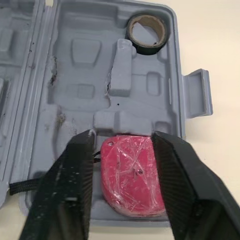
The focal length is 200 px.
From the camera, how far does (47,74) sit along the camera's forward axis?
0.157 m

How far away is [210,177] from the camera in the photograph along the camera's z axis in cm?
6.3

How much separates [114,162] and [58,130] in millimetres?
50

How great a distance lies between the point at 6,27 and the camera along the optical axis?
0.554 ft

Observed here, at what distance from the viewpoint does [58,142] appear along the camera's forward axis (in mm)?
149

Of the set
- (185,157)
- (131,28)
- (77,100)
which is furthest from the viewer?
(131,28)

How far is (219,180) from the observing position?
0.207 ft

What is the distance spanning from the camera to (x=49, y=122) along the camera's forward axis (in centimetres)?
14.8

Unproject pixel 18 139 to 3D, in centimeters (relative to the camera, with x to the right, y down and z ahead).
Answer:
(-7.2, 1.4, 13.3)

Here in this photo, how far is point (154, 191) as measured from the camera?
0.139 m

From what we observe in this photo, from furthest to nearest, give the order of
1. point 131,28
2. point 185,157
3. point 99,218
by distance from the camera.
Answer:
point 131,28 → point 99,218 → point 185,157

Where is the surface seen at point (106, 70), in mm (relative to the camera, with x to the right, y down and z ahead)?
(-13, -45, 178)

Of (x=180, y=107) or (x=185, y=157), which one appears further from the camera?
(x=180, y=107)

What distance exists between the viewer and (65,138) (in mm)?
151

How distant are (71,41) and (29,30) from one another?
0.037 meters

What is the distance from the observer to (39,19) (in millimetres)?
167

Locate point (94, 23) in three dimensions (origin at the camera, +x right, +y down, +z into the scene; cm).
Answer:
(-2.5, -9.5, 19.2)

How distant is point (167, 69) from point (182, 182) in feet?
0.455

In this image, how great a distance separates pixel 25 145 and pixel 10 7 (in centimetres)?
13.5

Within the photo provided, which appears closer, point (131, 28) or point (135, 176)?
point (135, 176)

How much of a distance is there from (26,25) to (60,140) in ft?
0.374

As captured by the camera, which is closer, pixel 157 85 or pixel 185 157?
pixel 185 157

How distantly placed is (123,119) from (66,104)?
4.9 cm
